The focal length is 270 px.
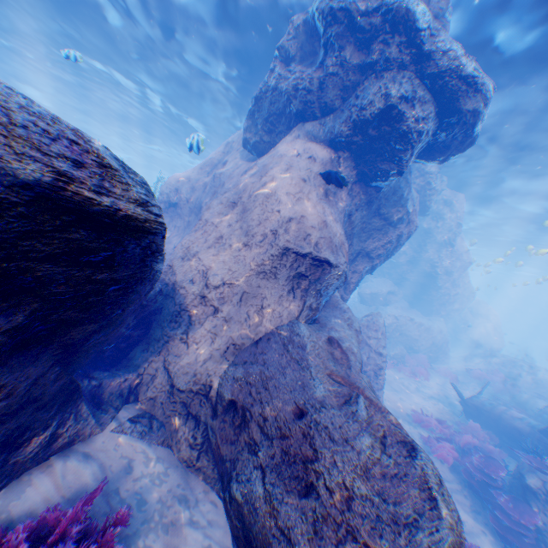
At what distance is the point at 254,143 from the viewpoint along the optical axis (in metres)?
9.63

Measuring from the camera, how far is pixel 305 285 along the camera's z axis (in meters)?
6.21

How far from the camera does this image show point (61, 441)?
12.0 ft

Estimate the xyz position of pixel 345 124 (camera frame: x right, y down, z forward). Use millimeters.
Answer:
(1878, -3924, 7195)

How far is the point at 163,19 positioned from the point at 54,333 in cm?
1359

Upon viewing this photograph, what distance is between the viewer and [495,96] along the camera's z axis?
1027 centimetres

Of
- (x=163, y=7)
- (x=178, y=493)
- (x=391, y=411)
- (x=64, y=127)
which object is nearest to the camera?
(x=64, y=127)

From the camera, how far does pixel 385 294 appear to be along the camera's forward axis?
21859mm

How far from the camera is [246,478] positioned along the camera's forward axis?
136 inches

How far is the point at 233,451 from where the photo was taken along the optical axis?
389cm

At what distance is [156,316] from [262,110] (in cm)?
738

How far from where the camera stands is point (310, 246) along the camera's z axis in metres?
6.14

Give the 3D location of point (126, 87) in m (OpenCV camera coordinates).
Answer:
(-9.42, -11.87, 17.47)

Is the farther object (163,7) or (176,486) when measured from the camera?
(163,7)

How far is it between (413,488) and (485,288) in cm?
6110

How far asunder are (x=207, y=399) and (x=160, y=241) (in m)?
3.24

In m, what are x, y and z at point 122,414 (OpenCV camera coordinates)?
(-2.64, 2.46, 4.78)

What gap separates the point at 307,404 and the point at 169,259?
447 centimetres

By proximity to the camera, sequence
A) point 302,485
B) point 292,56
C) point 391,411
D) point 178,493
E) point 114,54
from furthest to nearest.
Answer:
point 114,54
point 391,411
point 292,56
point 178,493
point 302,485

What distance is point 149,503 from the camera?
3.82 m

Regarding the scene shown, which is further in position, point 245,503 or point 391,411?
point 391,411

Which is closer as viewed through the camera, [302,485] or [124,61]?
[302,485]

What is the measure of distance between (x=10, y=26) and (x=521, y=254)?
47.1 m
